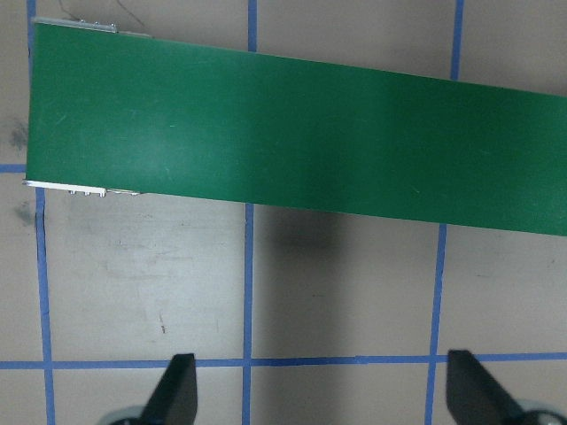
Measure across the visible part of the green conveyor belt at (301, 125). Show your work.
Real size ≈ 14.9 cm
Edges: (293, 206), (308, 61)
Size in the image = √((308 − 293)² + (206 − 61)²) = 146 px
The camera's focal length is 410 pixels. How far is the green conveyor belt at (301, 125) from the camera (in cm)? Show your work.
Distance = focal length × real size ÷ size in the image = 410 × 14.9 ÷ 146 = 41.8 cm
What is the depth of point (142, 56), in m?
0.399
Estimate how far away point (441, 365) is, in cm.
53.8
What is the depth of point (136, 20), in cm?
45.7
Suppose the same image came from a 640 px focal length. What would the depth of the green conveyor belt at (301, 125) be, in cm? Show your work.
Distance = focal length × real size ÷ size in the image = 640 × 14.9 ÷ 146 = 65.3 cm
